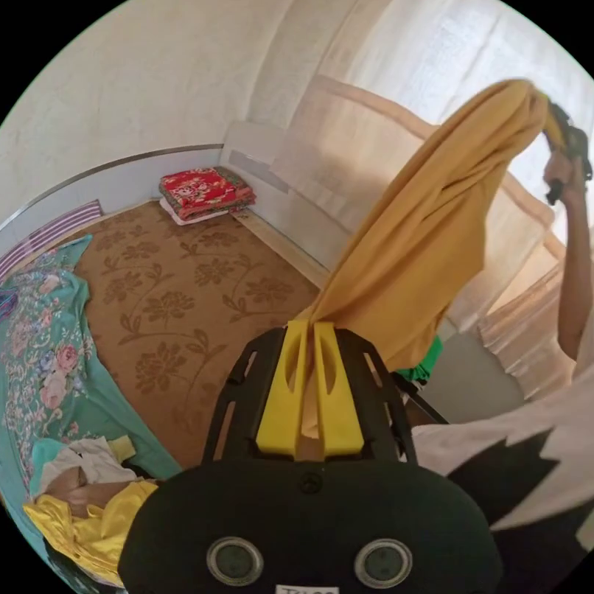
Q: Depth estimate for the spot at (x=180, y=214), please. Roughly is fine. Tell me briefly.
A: Estimated at 1.26 m.
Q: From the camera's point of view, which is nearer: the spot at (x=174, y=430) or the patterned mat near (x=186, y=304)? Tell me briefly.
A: Going with the spot at (x=174, y=430).
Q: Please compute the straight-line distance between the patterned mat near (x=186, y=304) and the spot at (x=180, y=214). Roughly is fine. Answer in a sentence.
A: My estimate is 0.68 m.
